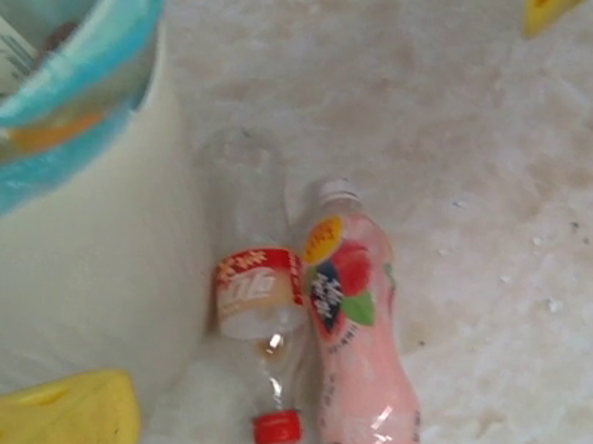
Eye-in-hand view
For a person facing the camera, which one is on their left, the bottle at pixel (369, 415) or the red cap at pixel (278, 430)?
A) the red cap
B) the bottle
B
Numbering the items starting from the image's left edge, which gets number 1, the bottle at pixel (369, 415) or the red cap at pixel (278, 430)?
A) the bottle
B) the red cap
B
